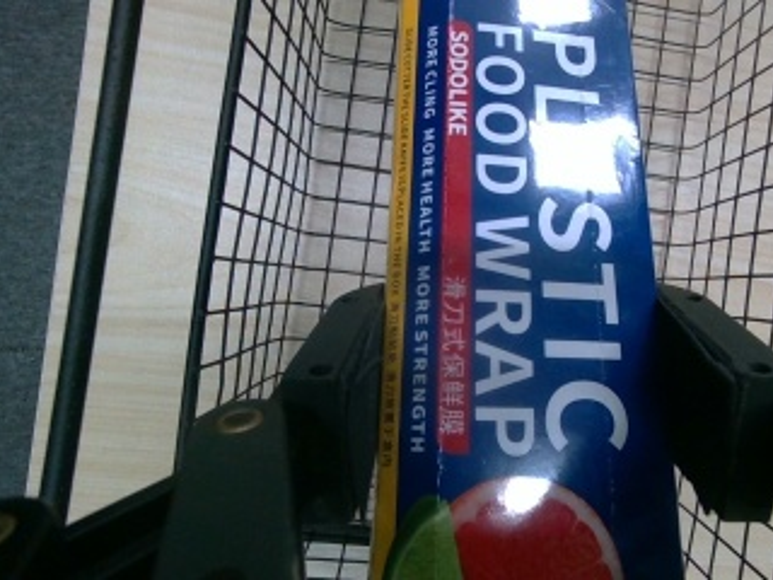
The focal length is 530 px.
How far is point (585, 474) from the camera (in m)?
0.08
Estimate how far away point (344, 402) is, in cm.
7.1
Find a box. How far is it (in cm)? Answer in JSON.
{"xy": [527, 486], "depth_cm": 7.5}
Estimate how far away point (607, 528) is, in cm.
7.5
